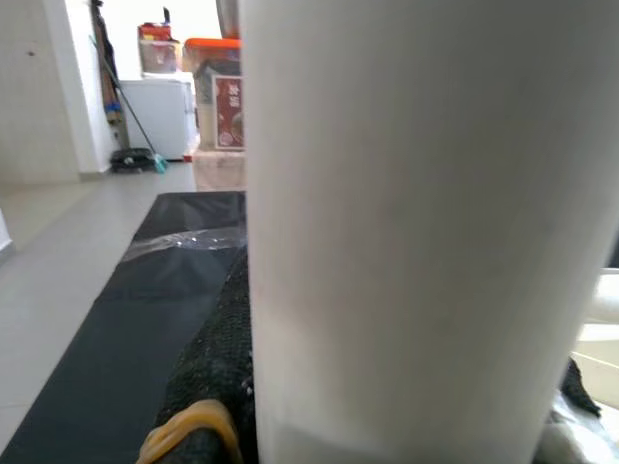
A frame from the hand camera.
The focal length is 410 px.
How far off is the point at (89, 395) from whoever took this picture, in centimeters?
27.0 centimeters
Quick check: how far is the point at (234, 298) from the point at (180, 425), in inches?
0.9 inches
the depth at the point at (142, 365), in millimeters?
297 millimeters
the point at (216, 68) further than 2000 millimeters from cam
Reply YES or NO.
NO
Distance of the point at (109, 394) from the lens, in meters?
0.271 meters
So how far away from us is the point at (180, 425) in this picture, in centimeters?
5.9 centimeters
